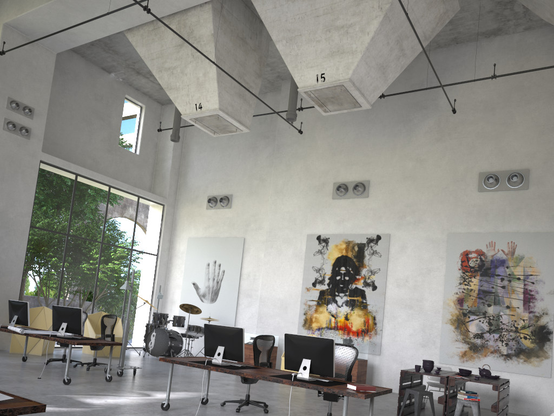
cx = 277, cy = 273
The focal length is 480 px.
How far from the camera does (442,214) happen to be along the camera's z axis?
11299 mm

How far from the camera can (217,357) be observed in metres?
6.66

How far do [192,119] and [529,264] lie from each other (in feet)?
26.6

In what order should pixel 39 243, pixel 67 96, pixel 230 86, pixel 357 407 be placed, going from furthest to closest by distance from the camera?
pixel 39 243 → pixel 67 96 → pixel 230 86 → pixel 357 407

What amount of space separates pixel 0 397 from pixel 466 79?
11.8 metres

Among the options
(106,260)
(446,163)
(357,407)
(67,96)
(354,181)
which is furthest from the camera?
(106,260)

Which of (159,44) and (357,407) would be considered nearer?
(357,407)

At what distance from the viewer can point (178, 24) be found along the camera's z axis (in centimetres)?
1048

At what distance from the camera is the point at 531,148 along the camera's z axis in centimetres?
1048

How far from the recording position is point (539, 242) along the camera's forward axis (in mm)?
10135

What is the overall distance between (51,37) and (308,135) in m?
7.03

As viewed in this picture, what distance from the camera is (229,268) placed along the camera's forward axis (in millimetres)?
14933

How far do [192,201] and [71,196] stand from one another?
64.7ft

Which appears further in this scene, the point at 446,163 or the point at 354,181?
the point at 354,181

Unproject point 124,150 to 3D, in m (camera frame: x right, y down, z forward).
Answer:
(-5.01, -4.06, 15.58)

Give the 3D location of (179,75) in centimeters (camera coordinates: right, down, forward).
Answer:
(-219, -447, 1071)

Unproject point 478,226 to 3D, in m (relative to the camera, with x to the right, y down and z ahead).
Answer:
(4.60, -1.08, 10.84)

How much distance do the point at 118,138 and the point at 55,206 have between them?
18985mm

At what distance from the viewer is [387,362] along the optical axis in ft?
37.8

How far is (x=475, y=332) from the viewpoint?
415 inches

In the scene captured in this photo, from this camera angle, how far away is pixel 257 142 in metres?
15.1

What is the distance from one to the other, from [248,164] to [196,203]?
233 cm

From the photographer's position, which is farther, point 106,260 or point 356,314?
point 106,260
